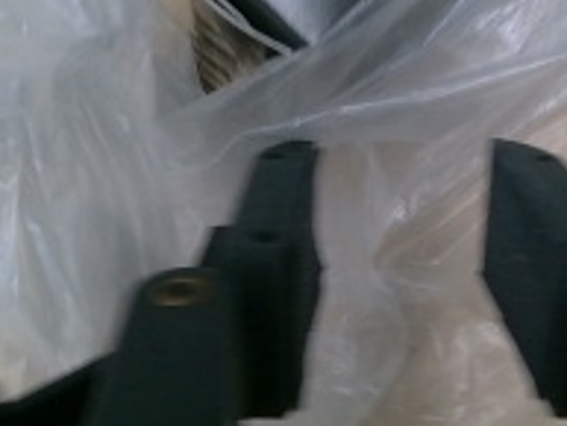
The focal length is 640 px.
Q1. Who's closer to the camera, the surface at x=265, y=19 or the surface at x=295, y=307?
A1. The surface at x=295, y=307

Q2. What's the camera's distance to the surface at x=471, y=339?
A2. ~11.5 centimeters

Q3. Compared with the surface at x=186, y=224, is the surface at x=289, y=268 closer to the camera?
A3. Yes

Q4. What's the range from the camera to the surface at x=13, y=268?
A4. ~13.9 centimeters

Q5. How far into the scene is the surface at x=180, y=116, counting from the camera?
A5. ~13.5 centimeters

Q6. Between the surface at x=180, y=116 and the surface at x=471, y=339, what's the distance?
A6. ~7.3 centimeters

Q7. Checking: how far is the surface at x=186, y=224 from the surface at x=13, y=268?
A7. ~3.7 centimeters

Q8. Taking depth into account, what's the distance between the surface at x=295, y=307 and the surface at x=265, y=19?
A8. ~7.9 centimeters

